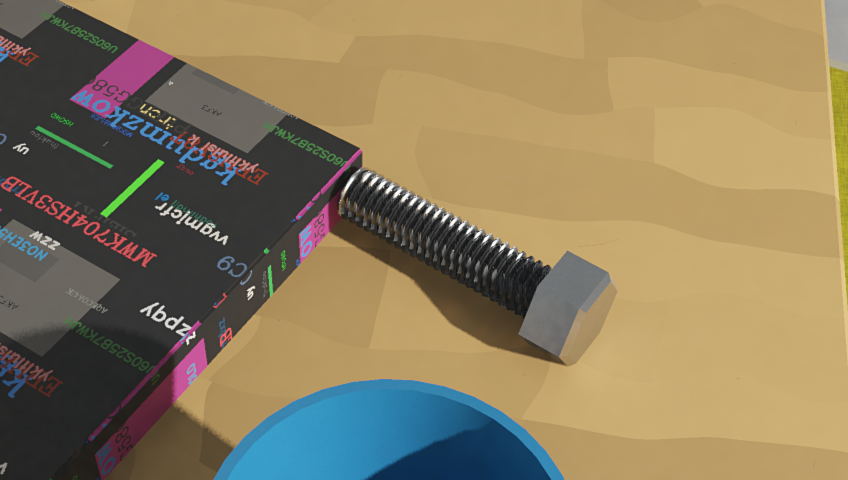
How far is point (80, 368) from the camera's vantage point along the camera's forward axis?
43.1 centimetres

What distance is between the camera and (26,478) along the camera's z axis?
40.6 cm

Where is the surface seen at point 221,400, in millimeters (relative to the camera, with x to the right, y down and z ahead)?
(-64, 51, 453)

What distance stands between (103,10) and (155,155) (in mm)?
110

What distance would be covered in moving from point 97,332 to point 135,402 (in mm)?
27

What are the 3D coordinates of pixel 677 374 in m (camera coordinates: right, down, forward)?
(0.083, 0.044, 0.466)

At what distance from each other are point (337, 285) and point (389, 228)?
2.7 centimetres

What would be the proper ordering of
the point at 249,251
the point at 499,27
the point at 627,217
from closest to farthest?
the point at 249,251 → the point at 627,217 → the point at 499,27

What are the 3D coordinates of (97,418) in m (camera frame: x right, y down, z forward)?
(-0.096, 0.052, 0.419)

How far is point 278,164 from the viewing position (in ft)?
1.599

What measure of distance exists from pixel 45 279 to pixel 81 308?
0.68 inches

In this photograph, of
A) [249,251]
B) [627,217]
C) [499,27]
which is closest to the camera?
[249,251]

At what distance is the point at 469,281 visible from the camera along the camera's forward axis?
469 millimetres

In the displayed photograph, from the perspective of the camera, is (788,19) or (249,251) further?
(788,19)

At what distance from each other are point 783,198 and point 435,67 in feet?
0.464

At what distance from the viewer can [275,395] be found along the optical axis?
0.455 meters

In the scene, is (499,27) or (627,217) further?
(499,27)

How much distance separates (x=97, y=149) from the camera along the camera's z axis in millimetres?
489

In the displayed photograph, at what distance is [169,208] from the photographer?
473mm

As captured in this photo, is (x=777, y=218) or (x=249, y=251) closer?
(x=249, y=251)

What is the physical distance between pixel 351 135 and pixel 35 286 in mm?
136

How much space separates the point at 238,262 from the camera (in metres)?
0.459

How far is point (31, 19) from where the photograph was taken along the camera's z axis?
0.531m
